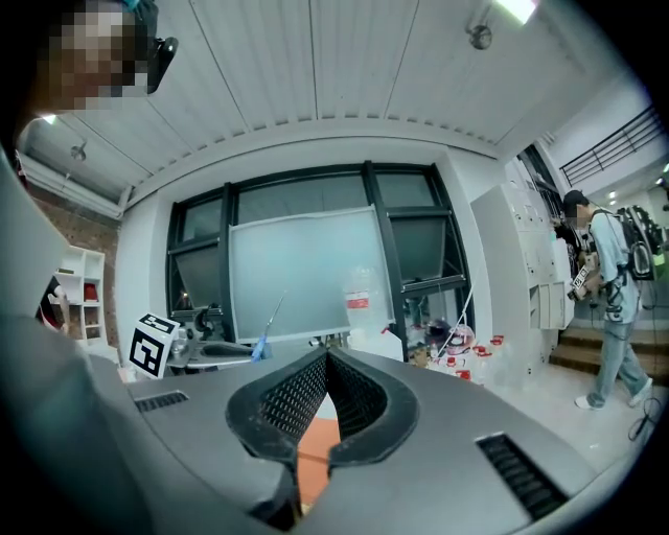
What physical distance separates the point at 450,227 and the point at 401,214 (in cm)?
64.6

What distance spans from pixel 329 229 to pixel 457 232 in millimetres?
1433

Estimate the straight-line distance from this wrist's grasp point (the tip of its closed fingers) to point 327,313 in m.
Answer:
1.414

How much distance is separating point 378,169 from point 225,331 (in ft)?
8.014

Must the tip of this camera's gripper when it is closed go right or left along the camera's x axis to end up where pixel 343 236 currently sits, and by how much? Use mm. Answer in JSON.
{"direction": "right", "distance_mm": 109}

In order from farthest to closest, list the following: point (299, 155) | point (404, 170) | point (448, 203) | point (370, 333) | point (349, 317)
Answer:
point (404, 170) > point (448, 203) > point (299, 155) > point (349, 317) > point (370, 333)

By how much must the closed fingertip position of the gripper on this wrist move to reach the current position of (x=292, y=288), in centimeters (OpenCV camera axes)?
(-38.2, 13.6, 136.6)

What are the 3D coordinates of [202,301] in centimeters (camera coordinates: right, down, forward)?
(-155.3, 38.4, 154.9)

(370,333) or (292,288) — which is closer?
(370,333)

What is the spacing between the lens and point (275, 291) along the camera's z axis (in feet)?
4.798

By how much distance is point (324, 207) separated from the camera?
1681 millimetres

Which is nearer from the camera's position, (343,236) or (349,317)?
(349,317)

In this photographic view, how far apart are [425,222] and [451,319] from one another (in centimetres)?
125.6

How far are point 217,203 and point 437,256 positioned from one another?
2.789 m

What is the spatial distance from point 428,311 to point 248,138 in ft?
9.447

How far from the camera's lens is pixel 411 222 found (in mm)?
1579

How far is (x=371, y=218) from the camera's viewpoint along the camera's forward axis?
5.230ft

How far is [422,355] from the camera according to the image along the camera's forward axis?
1.176 meters

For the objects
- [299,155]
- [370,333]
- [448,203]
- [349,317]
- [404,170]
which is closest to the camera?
[370,333]

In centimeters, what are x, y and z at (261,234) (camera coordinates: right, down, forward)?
(-72.8, -35.4, 151.9)

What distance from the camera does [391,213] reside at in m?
1.494

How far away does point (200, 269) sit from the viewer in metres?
1.508

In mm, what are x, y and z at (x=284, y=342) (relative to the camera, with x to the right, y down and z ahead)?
(-500, 759, 1521)

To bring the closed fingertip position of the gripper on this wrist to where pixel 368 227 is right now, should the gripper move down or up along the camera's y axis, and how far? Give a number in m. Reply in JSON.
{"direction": "up", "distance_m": 0.485}

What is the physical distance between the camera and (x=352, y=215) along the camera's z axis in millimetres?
1588

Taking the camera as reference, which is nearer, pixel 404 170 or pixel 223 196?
pixel 223 196

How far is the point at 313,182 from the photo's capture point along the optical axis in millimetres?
1701
